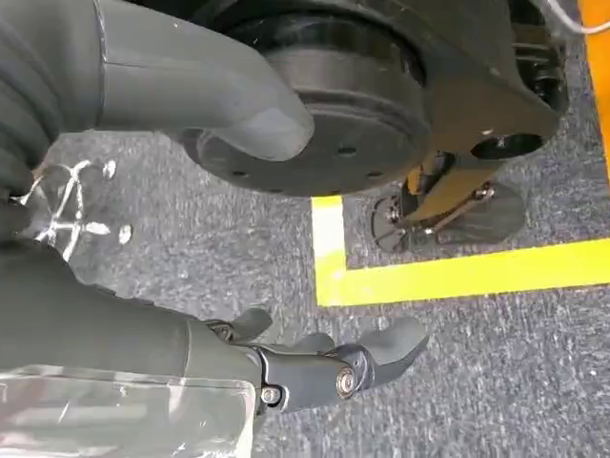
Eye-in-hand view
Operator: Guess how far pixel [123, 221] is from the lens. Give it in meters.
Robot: Maybe 1.069 meters.
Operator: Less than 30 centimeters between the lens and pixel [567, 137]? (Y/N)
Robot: N
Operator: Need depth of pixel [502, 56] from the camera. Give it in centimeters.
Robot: Depth: 21.3 centimeters.
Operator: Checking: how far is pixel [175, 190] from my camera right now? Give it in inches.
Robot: About 39.6 inches.
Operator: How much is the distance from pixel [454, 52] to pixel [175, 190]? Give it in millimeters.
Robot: That's roughly 903 millimeters.
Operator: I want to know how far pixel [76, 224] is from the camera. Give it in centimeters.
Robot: Depth: 107.0 centimeters.
